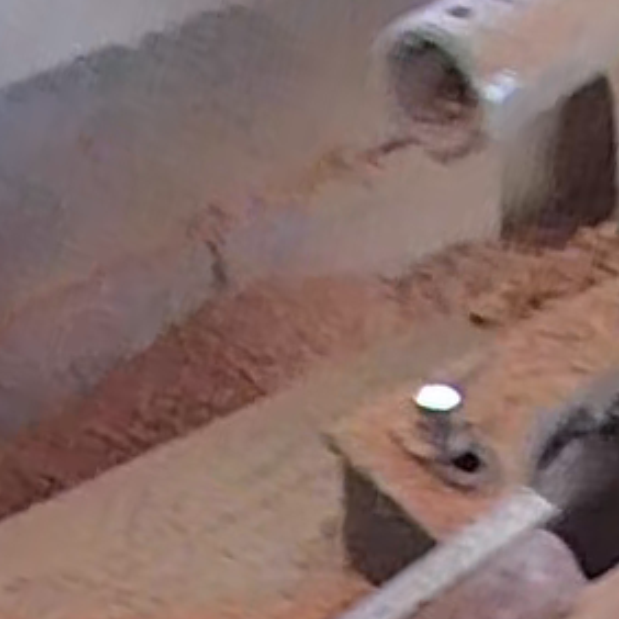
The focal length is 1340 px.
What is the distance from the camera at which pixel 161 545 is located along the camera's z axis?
83.2cm

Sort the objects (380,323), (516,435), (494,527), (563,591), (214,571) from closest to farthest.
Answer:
(563,591) → (494,527) → (516,435) → (214,571) → (380,323)

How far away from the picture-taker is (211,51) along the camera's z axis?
1440 millimetres

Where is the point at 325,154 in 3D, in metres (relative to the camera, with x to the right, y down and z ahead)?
(0.020, -0.180, 1.586)

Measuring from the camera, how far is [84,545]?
83.5 cm

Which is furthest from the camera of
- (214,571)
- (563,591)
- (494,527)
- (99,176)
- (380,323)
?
(380,323)

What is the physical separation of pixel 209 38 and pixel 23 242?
28.9 centimetres

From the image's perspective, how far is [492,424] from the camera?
73.3 cm

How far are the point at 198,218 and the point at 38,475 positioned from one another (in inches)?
13.35

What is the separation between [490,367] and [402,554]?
4.56 inches

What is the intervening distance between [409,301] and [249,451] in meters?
0.78

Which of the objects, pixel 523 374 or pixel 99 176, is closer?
pixel 523 374

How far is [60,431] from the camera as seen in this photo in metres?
1.53

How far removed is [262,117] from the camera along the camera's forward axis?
59.94 inches

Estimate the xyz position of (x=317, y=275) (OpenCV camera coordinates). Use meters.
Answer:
(0.010, -0.041, 1.634)

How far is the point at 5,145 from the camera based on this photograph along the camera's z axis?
137.5cm

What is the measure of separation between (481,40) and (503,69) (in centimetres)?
1.4

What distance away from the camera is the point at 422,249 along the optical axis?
5.512 ft

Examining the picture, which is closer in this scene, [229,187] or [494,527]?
[494,527]

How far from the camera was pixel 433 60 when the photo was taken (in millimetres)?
518

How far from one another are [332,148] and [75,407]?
41.8 cm

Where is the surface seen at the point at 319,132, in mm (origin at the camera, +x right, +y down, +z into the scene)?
(13, -202, 1566)

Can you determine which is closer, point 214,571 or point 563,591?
point 563,591
